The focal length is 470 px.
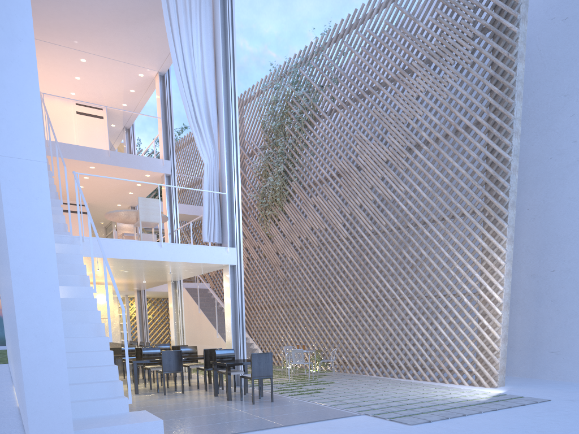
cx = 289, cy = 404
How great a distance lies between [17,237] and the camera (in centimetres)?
208

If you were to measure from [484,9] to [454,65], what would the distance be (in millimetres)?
1620

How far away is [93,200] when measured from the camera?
7.17m

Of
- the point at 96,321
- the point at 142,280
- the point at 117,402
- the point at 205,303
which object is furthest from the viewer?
the point at 205,303

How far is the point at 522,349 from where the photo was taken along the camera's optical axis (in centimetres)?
525

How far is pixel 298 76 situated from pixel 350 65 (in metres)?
0.96

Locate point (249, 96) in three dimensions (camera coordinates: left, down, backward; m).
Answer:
(0.60, -4.66, -7.04)

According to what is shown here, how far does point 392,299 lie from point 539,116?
2337 mm

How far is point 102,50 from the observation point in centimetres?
527

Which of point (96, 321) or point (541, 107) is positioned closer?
point (96, 321)

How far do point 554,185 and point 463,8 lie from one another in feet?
6.06

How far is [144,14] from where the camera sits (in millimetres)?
4685

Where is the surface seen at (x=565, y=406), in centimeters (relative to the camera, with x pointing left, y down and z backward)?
(-209, 2, -352)

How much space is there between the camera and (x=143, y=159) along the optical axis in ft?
19.0

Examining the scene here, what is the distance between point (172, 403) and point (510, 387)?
3205 millimetres

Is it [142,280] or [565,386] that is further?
[142,280]

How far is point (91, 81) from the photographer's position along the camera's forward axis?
5929 mm

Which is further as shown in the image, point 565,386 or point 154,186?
point 154,186

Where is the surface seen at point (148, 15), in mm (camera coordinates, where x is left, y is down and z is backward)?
(1424, -3922, -4695)

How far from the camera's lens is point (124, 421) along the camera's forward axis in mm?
2596

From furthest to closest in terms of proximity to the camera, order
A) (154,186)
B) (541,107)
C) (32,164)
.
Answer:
(154,186) → (541,107) → (32,164)

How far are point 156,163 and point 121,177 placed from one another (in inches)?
21.8

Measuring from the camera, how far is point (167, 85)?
5811 millimetres
